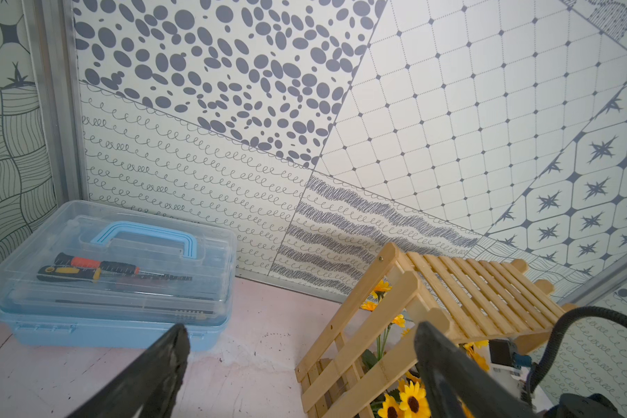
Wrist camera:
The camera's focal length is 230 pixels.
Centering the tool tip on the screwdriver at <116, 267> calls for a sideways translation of 26.0 cm left.
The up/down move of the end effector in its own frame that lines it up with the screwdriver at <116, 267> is 13.6 cm down.
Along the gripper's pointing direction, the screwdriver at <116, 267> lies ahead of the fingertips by 19.4 cm.
